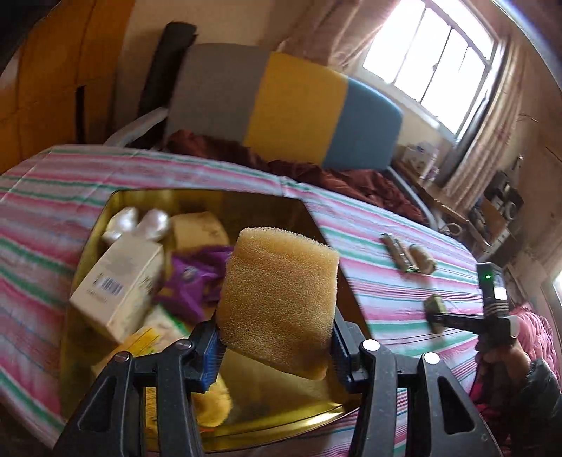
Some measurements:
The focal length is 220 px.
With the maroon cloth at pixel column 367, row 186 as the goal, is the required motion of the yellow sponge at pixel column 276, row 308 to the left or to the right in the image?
right

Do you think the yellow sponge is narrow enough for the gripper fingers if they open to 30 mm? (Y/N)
N

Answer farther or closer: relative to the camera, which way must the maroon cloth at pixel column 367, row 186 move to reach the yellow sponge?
closer

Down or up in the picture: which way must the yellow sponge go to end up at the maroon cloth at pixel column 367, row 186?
up

